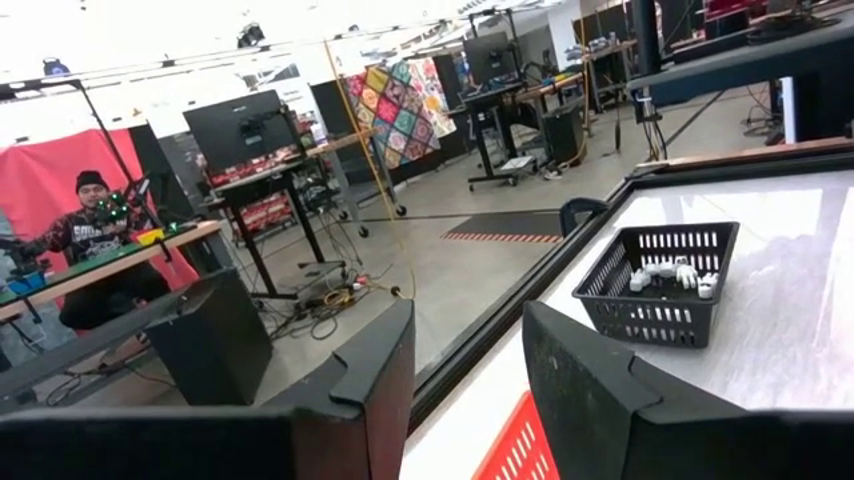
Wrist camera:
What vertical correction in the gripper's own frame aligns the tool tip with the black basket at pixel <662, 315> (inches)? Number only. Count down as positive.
+4.5
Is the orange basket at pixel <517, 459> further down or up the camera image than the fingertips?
down
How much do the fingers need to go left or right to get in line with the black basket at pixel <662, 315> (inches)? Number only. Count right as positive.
+6.8
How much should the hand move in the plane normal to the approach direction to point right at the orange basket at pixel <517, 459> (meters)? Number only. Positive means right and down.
(+0.041, +0.151)
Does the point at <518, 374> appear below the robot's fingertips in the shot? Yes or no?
yes
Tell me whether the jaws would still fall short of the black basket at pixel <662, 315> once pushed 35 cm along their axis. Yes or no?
no
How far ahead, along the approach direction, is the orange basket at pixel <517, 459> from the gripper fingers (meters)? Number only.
0.100
